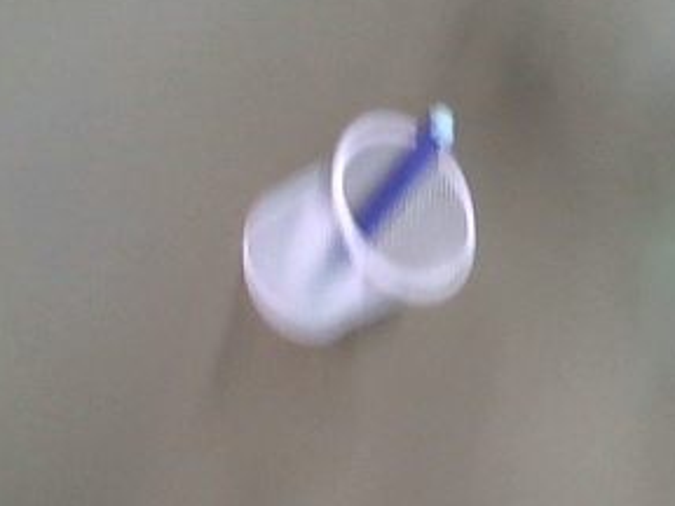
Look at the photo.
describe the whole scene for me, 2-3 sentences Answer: A white cup-like container with a mesh-looking inside sits near the middle of a plain grey-brown surface. A blue, pen-like stick with a pale light-blue end leans inside it and pokes out past the rim. The rest of the view is mostly empty, with a few soft shadows.
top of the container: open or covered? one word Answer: Open
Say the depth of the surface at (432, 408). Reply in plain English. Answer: Looks like 55.5 centimeters.
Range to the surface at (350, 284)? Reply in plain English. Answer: It's roughly 46.6 centimeters from the lens.
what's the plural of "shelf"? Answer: The plural of "shelf" is "shelves".
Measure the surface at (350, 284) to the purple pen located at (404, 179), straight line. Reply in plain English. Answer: About 6.2 centimeters apart.
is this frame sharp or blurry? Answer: It's blurry, with soft, smeared edges on the objects.
